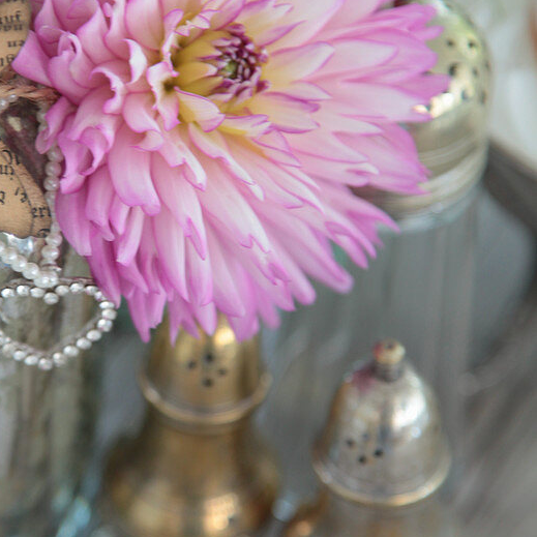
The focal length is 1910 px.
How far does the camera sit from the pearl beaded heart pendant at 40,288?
48cm
